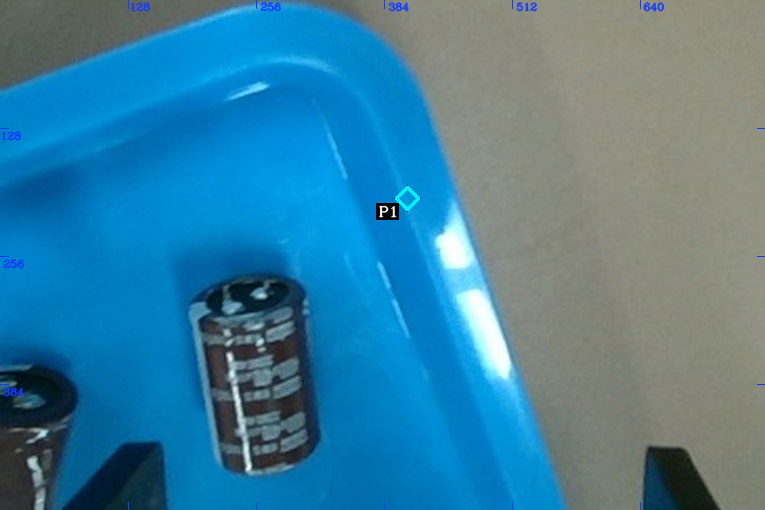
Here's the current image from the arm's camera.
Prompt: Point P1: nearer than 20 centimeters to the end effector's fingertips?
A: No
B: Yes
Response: B: Yes

